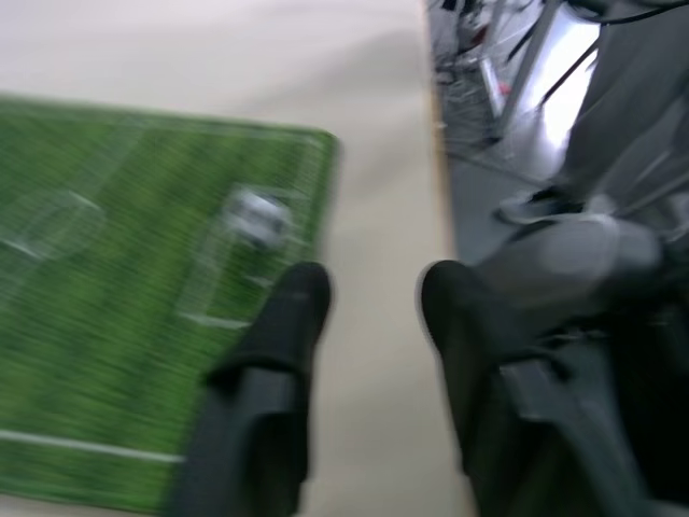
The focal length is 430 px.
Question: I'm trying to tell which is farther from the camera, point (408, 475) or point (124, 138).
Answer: point (124, 138)

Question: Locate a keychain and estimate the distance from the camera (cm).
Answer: I can't tell, because I don't see any keychain.

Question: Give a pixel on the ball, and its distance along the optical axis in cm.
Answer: (256, 217), 17.6 centimetres

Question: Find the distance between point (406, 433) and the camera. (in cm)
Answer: 11.3 centimetres

